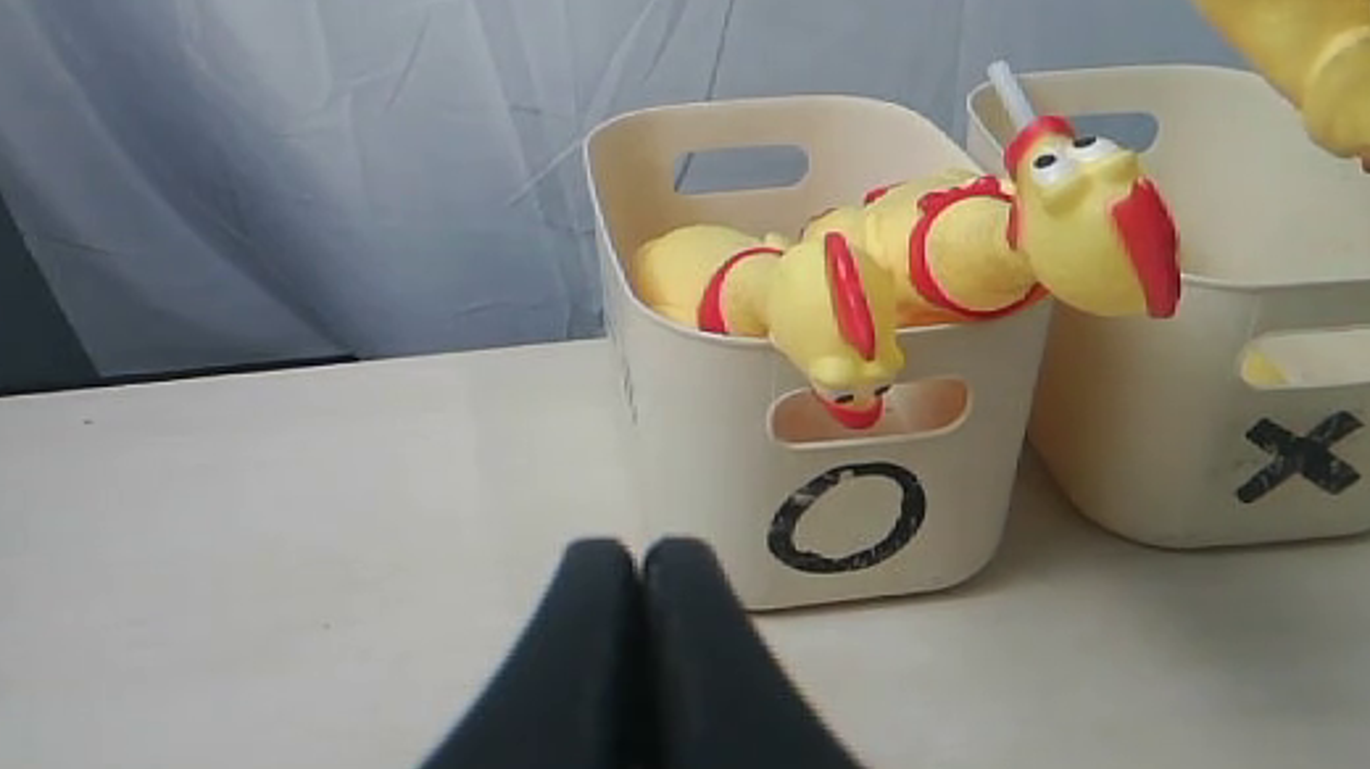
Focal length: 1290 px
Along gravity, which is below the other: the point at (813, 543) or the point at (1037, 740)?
the point at (1037, 740)
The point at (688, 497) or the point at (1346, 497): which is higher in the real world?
the point at (688, 497)
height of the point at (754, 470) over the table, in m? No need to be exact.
0.08 meters
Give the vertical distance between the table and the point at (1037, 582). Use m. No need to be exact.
0.00 meters
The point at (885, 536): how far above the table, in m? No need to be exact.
0.04 meters
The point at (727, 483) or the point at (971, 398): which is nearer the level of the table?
the point at (727, 483)
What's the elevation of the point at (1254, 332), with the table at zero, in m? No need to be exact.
0.12 meters
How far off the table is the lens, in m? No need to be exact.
0.39 meters
